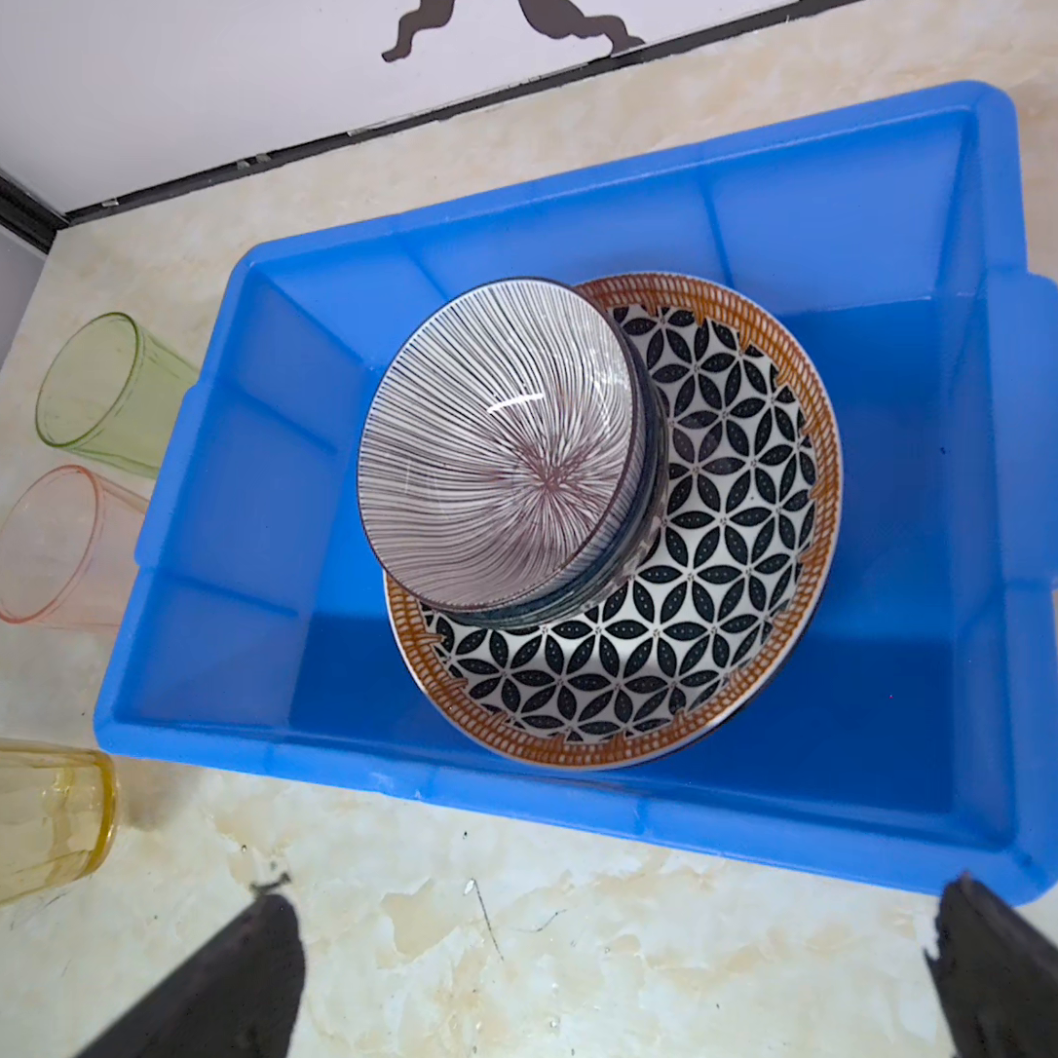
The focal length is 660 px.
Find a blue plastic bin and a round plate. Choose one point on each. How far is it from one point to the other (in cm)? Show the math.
Blue plastic bin: pixel (887, 773), depth ≈ 25.4 cm
Round plate: pixel (595, 691), depth ≈ 27.1 cm
Offset in the image plane ≈ 11.7 cm
Depth offset = 27.1 - 25.4 = 1.7 cm
Straight-line distance = √(offset in the image plane² + depth offset²) = √(11.7² + 1.7²) = 11.8 cm
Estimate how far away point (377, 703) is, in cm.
34.5
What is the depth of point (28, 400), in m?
0.574
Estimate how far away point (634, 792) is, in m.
0.200
